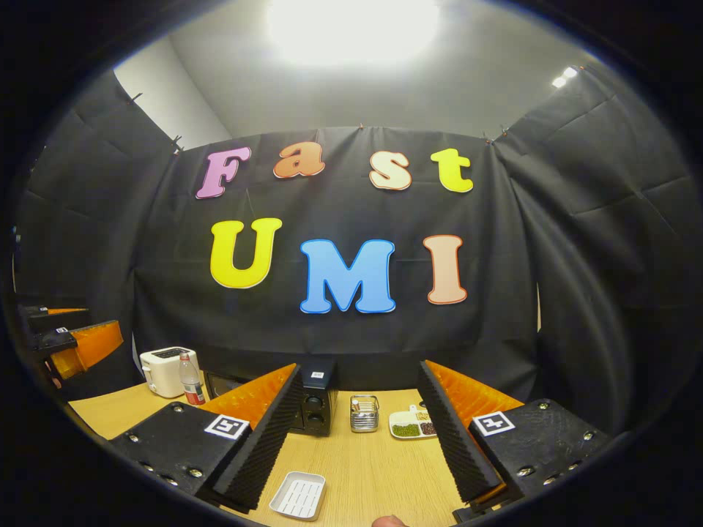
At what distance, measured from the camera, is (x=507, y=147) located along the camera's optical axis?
80.1 centimetres

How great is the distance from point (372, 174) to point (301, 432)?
102.5 centimetres

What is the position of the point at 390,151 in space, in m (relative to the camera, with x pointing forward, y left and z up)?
(0.931, -0.172, 0.572)

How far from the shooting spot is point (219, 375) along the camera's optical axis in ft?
1.470

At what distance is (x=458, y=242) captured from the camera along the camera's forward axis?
798 mm

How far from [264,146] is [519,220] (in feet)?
4.093

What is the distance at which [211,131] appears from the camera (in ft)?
5.076

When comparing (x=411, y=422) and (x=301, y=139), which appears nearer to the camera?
(x=411, y=422)

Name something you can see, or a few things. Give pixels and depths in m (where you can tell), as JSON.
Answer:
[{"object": "oven", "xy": [316, 400], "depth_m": 0.444}, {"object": "small metal basket", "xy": [365, 413], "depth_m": 0.495}, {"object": "small white ridged tray", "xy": [299, 495]}, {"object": "white divided plate", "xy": [412, 424], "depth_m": 0.459}, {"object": "white toaster", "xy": [168, 370]}]

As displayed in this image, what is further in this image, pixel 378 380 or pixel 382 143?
pixel 382 143

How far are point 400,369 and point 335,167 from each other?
938mm

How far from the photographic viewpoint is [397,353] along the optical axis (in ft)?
2.463

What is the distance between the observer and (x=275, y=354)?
0.779 meters

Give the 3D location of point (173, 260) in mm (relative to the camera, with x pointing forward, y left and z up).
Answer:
(875, 844, 23)

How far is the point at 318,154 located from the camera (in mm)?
946

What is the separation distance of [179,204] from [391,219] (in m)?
1.050

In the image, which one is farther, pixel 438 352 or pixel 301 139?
pixel 301 139

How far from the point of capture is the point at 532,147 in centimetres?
64.7
